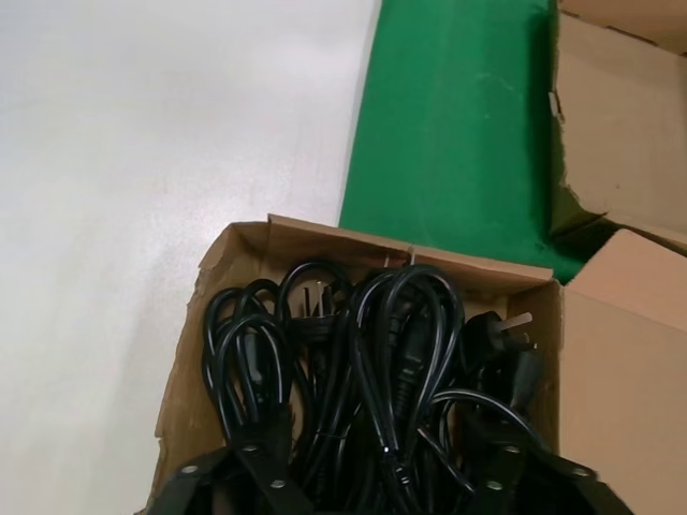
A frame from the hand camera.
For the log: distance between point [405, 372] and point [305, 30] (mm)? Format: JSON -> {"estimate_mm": 285}
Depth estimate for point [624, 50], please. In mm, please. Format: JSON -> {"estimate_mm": 404}
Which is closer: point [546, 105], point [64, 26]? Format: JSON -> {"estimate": "point [64, 26]"}
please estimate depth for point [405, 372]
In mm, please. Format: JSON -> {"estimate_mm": 205}
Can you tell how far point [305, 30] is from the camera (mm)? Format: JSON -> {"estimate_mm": 341}
